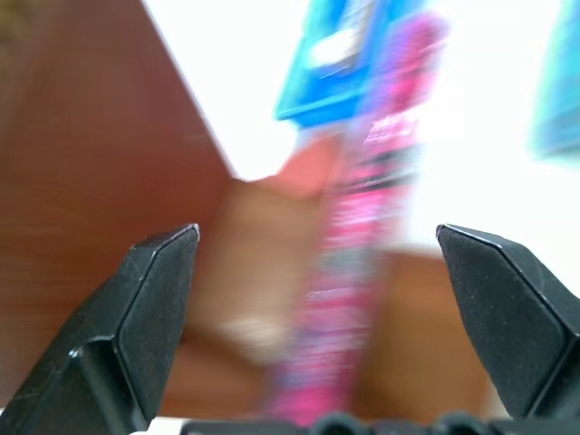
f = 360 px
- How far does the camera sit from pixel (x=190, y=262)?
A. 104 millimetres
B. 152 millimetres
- A
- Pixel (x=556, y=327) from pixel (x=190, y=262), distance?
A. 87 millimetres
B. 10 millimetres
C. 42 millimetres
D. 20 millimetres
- A
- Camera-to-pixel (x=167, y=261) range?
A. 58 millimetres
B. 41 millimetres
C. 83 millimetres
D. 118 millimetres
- C
